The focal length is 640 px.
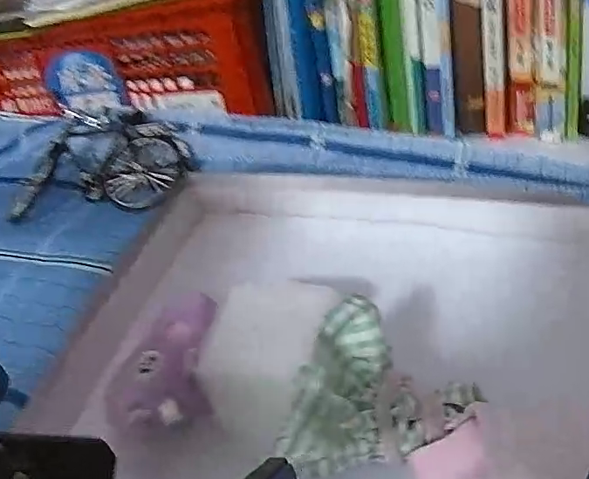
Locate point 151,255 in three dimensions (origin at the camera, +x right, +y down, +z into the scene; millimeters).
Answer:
(-89, 8, 398)

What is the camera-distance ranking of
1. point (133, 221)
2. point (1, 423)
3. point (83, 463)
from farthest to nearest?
point (133, 221), point (1, 423), point (83, 463)

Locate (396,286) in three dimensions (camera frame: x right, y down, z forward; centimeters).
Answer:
(5.6, 2.6, 35.4)

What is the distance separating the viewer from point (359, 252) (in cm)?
38.1

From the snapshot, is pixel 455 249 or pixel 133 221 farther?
pixel 133 221

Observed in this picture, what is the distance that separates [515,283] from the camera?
0.335 metres

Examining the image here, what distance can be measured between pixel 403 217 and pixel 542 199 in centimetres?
8.4

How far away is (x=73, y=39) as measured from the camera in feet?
1.728

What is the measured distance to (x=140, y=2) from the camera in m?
0.458

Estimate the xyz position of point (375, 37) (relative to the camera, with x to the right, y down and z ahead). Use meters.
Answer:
(0.053, -0.146, 0.454)

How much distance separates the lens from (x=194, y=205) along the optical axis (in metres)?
0.436

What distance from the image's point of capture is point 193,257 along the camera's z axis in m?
0.413

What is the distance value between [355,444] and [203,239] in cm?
21.9

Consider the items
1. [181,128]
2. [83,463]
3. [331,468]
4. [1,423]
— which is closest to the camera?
[83,463]

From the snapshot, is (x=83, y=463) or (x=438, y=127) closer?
(x=83, y=463)

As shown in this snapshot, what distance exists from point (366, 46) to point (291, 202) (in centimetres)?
13.2

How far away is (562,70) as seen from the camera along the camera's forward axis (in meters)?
0.423

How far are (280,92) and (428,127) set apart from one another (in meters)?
0.118

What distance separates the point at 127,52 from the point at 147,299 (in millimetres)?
234

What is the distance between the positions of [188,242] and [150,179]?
0.096 meters

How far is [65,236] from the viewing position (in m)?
0.473

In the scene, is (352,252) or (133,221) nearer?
(352,252)

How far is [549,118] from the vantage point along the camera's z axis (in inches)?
17.68
